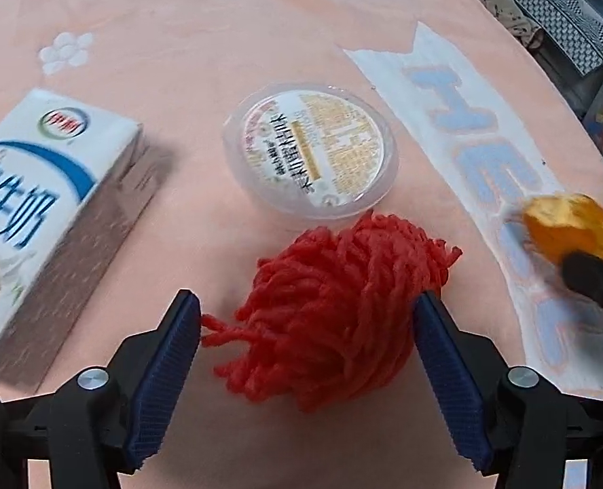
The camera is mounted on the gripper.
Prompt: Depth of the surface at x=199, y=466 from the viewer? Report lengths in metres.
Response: 0.128

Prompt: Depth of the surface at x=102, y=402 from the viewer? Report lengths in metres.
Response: 0.073

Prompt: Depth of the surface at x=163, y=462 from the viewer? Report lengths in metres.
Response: 0.127

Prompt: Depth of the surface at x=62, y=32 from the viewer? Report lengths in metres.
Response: 0.225

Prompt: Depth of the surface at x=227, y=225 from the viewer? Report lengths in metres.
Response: 0.175

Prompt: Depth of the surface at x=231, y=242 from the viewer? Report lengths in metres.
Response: 0.172

